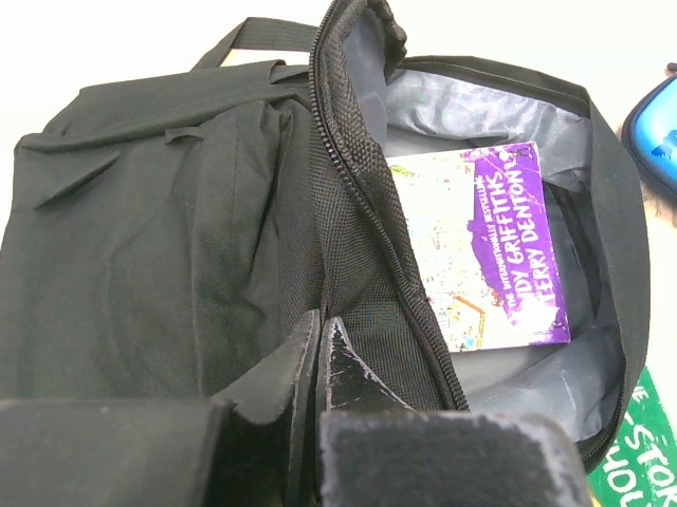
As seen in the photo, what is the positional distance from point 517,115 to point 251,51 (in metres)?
0.229

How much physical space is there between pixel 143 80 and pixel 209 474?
365 mm

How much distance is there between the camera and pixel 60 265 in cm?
27.1

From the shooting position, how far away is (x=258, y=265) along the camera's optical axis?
27.4 cm

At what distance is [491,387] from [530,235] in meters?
0.097

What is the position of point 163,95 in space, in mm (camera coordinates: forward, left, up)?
(315, 140, 124)

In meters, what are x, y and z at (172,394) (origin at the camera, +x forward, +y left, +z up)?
(0.247, 0.104, -0.083)

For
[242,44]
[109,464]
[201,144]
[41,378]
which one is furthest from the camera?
[242,44]

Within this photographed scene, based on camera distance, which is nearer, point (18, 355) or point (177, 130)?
point (18, 355)

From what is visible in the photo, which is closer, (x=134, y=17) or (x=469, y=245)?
(x=469, y=245)

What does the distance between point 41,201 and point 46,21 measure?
0.647 ft

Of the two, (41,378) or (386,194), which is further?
(41,378)

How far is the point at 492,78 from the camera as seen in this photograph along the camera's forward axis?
0.281 meters

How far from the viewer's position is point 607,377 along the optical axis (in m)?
0.258

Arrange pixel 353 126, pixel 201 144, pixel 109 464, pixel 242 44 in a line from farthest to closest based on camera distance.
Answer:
1. pixel 242 44
2. pixel 201 144
3. pixel 353 126
4. pixel 109 464

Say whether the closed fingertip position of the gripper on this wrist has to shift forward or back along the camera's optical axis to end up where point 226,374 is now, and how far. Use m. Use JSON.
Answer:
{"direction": "forward", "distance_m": 0.105}

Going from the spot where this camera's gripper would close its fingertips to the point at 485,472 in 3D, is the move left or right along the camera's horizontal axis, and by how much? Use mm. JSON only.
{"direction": "right", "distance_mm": 19}

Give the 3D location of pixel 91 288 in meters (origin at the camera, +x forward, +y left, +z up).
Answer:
(0.264, 0.164, -0.021)

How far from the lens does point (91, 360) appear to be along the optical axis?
0.824 feet

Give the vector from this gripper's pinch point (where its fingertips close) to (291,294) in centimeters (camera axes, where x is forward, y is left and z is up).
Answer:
(8.0, 2.2, 0.4)

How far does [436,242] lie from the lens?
266 millimetres

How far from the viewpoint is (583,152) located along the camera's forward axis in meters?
0.281

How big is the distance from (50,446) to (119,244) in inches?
11.04

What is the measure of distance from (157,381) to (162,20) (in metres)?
0.317

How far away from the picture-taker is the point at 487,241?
26.0cm

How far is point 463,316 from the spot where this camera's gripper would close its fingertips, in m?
0.131

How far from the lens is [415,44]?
1.162 ft
